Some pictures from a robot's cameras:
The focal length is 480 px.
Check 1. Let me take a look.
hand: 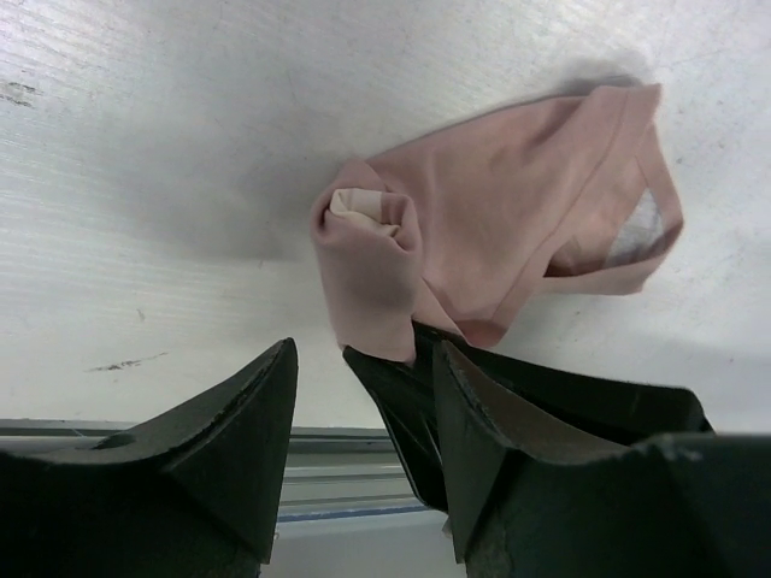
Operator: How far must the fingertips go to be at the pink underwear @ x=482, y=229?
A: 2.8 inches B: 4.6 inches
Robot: A
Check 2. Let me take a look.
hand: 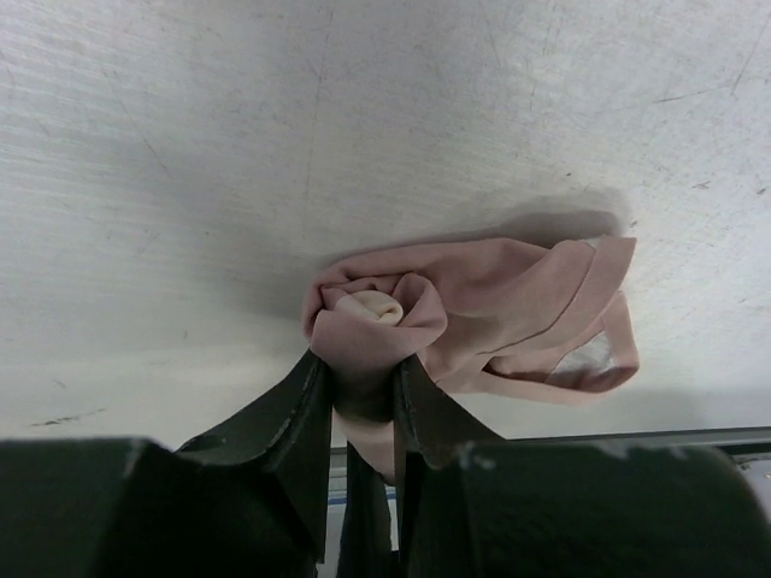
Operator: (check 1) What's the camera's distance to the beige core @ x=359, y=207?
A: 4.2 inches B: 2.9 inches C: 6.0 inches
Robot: C
